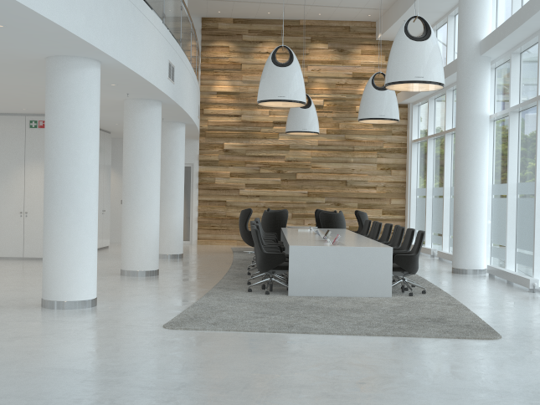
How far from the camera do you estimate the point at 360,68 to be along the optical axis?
71.7ft

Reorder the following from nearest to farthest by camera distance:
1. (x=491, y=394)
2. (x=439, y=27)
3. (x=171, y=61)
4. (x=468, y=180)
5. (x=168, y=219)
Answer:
(x=491, y=394)
(x=171, y=61)
(x=468, y=180)
(x=168, y=219)
(x=439, y=27)

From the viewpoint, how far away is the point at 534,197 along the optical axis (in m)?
12.1

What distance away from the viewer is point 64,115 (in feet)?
30.2

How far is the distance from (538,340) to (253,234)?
4646mm

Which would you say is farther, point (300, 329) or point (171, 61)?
point (171, 61)

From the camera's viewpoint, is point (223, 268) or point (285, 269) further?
point (223, 268)

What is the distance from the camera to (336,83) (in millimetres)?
21896

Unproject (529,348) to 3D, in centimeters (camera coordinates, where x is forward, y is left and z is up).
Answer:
(712, -253, -143)

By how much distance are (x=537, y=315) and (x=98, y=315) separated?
213 inches

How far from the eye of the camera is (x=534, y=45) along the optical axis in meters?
12.8

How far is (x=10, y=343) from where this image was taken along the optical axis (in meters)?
7.08

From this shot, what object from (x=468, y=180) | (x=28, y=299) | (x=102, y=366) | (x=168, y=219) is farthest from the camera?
(x=168, y=219)

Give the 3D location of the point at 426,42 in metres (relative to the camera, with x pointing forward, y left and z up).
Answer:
(10.51, -2.23, 2.29)

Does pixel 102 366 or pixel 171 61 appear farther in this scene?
pixel 171 61

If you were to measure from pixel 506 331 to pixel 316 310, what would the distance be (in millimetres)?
2397

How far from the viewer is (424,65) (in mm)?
10428

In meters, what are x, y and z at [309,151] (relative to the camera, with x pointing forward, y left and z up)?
(21.95, -1.17, 1.52)

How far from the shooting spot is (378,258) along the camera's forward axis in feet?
35.0

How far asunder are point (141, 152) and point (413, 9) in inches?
342

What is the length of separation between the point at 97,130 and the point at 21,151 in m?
7.19

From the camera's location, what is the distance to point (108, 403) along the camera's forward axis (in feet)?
16.6

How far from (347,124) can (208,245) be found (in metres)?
5.43
